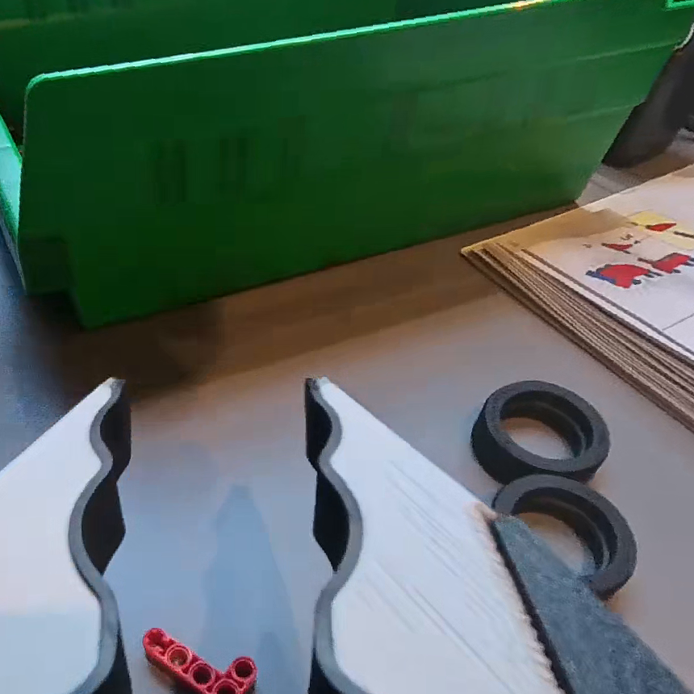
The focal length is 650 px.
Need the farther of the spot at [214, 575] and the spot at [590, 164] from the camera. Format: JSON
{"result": "spot at [590, 164]"}
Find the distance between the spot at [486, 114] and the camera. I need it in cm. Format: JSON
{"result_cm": 29.4}
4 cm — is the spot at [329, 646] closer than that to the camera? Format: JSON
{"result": false}
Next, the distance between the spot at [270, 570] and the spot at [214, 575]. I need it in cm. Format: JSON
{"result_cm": 1.8}
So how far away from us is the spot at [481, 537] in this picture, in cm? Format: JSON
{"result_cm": 9.4}
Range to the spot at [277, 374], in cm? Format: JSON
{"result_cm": 25.6}
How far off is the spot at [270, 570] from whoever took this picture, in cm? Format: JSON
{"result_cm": 19.1}
